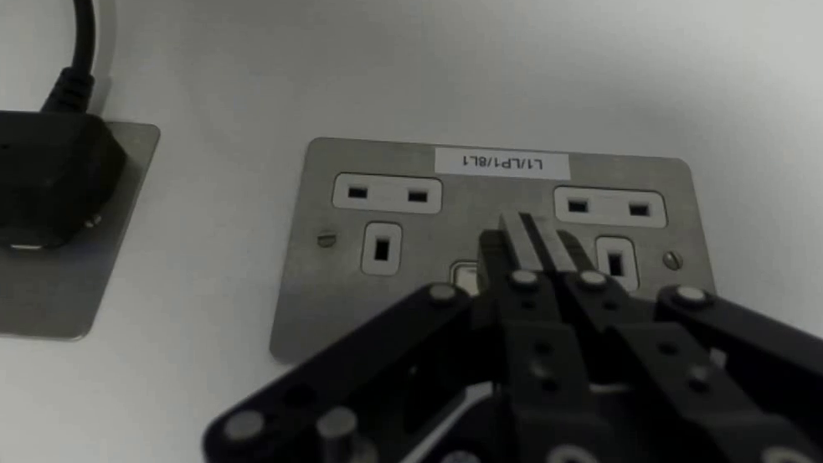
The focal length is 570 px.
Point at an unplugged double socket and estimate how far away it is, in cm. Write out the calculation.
Position in the image: (462, 225)
Endpoints: (286, 254), (693, 184)
Span in the image = sqrt((693 - 286)^2 + (254 - 184)^2) = 413 px
Physical span: about 15.2 cm
Depth = focal length * physical span / span in the image = 570 * 15.2 / 413 = 21.0 cm
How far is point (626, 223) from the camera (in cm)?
20.6
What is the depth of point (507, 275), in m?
0.126
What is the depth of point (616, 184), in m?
0.214
